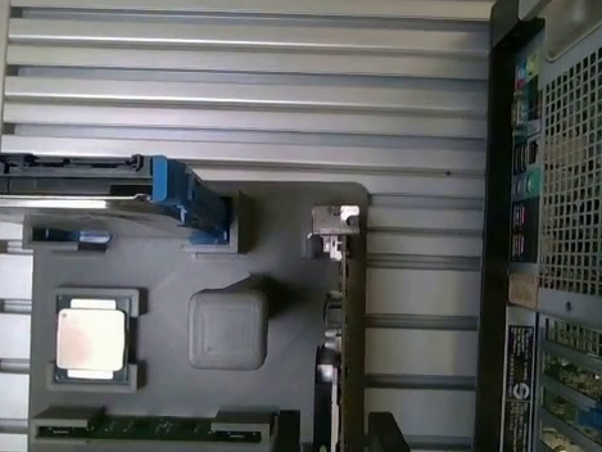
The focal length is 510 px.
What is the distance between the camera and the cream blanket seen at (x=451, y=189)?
no cream blanket in view

Judging from the image, how far is the point at (x=270, y=122) from the point at (x=141, y=283)?
13 cm

How far from the camera would you say the hard drive seen at (x=71, y=180) is?
18 cm

What's the depth to the point at (x=254, y=84)?
34 cm

